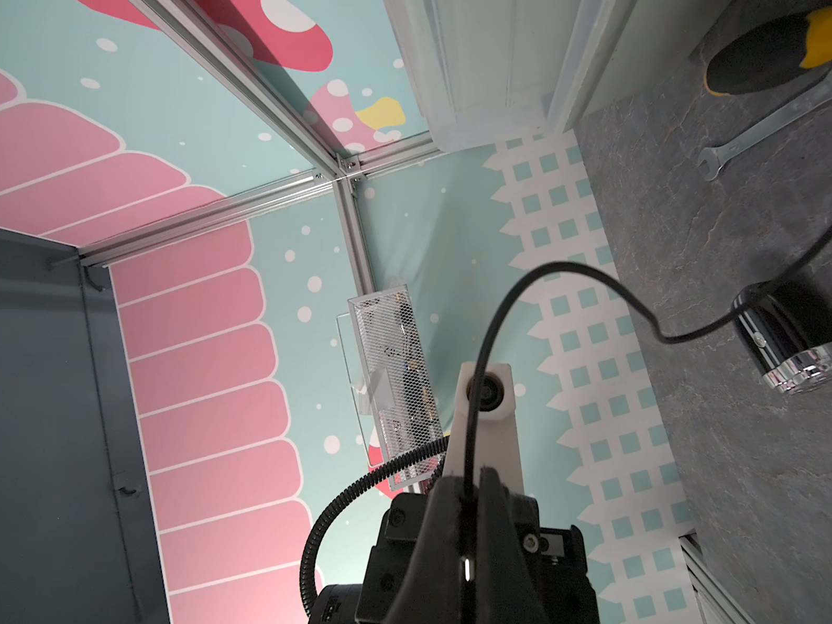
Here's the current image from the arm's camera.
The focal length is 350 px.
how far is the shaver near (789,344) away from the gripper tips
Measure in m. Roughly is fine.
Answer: 0.25 metres
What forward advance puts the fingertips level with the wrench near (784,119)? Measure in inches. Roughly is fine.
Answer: 7 inches
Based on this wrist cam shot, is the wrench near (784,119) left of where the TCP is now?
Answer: No
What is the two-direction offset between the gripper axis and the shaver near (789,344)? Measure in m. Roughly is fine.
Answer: Right: 0.21 metres; down: 0.03 metres
